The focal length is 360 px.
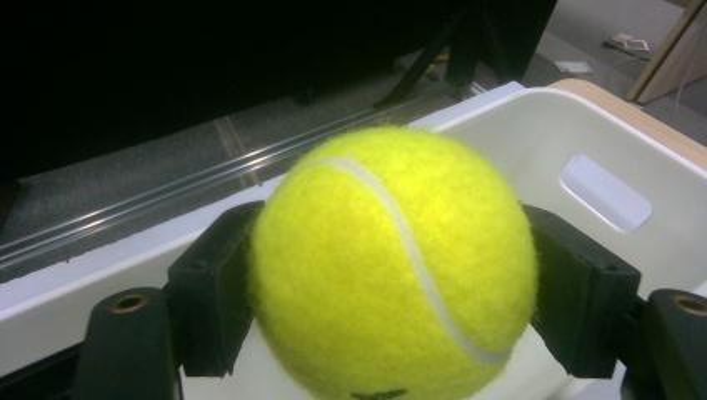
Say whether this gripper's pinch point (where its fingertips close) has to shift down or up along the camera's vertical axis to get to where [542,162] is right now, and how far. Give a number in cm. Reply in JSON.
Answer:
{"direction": "up", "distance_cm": 2.6}

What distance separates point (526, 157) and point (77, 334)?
0.656ft

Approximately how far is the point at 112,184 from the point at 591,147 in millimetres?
1238

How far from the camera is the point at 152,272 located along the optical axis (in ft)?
0.384

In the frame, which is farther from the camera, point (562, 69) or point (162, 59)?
point (562, 69)

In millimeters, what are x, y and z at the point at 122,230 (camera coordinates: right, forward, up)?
(-633, 990, -86)

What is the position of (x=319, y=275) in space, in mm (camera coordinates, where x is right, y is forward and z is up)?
(-6, 67, -14)

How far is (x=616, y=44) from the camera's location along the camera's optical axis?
63.80 inches

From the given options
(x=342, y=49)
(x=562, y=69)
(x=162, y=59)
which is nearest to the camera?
(x=162, y=59)

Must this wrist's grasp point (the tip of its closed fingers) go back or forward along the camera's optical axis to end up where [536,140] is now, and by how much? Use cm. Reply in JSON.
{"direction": "forward", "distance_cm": 6.9}

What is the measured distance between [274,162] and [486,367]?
1.106 m

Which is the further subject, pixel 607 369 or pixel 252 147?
pixel 252 147

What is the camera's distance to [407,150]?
0.074 meters

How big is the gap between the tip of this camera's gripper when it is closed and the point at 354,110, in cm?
122.1

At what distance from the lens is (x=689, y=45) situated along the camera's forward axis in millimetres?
1197

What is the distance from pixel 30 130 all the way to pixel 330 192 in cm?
121.0

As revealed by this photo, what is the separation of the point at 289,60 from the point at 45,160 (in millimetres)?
743

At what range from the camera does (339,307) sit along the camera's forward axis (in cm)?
6.6

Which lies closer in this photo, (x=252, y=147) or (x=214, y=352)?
(x=214, y=352)

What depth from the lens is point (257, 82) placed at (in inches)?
43.65

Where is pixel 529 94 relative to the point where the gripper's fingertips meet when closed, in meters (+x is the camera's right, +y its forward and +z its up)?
(0.071, 0.052, 0.055)

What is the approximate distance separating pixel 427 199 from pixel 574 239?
0.120ft

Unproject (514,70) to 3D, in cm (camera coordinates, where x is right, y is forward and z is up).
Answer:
(55.4, 123.9, 44.2)

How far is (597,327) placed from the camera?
69mm

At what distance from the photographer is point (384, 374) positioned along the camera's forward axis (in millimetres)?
67

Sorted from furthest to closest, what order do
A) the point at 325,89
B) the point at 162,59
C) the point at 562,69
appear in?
the point at 562,69
the point at 325,89
the point at 162,59

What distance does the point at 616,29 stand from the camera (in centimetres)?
171.8
